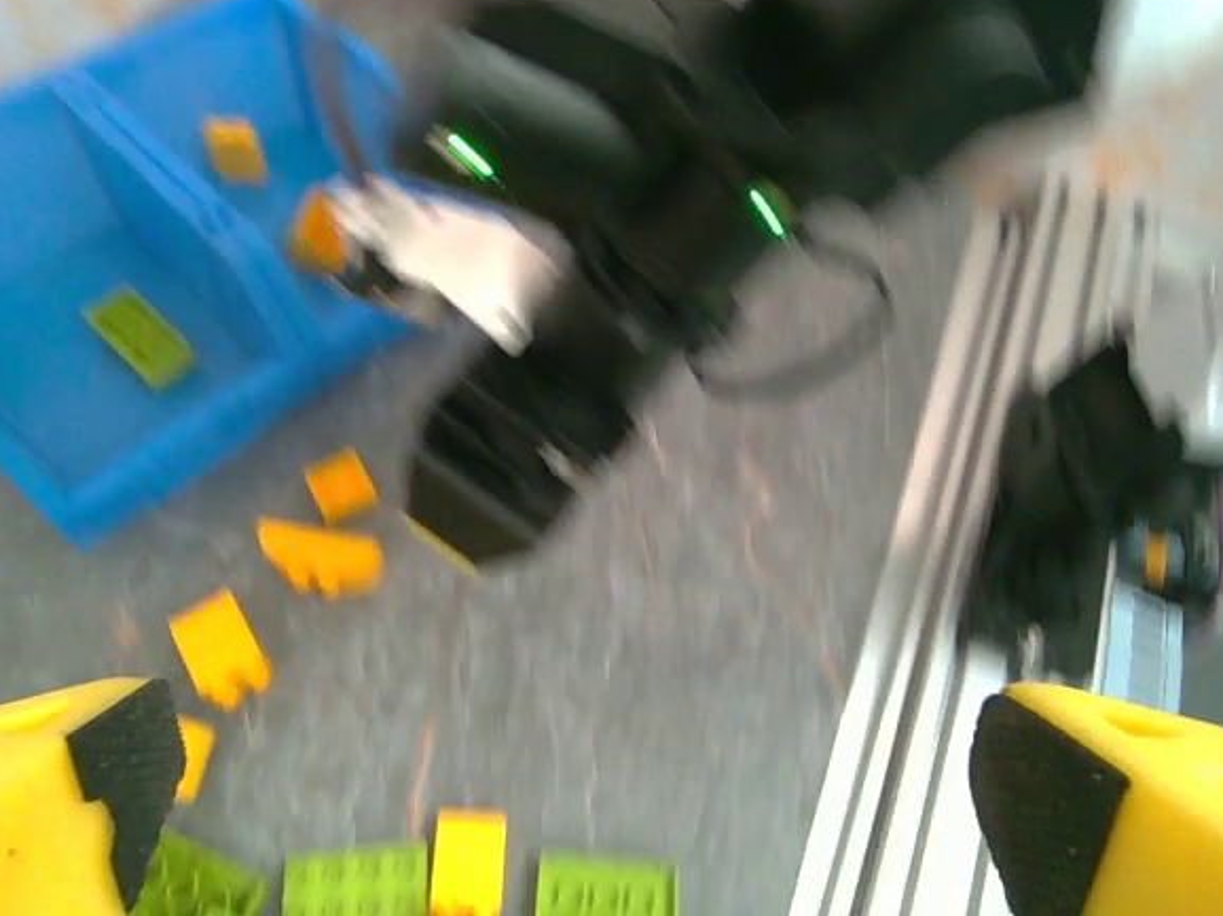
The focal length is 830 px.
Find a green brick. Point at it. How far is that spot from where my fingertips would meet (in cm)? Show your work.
Where the fingertips would meet: pixel (575, 718), depth ≈ 9.4 cm
Green brick: pixel (360, 883), depth ≈ 37.1 cm
Ahead = object depth - fingertip depth = 37.1 - 9.4 = 27.7 cm
Right of the fingertips ≈ -9.3 cm
Down from the fingertips ≈ 17.8 cm
Distance = √(ahead² + right² + down²) = √(27.7² + (-9.3)² + 17.8²) = 34.2 cm
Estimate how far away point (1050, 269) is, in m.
0.614
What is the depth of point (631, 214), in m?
0.245
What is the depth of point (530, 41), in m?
0.196
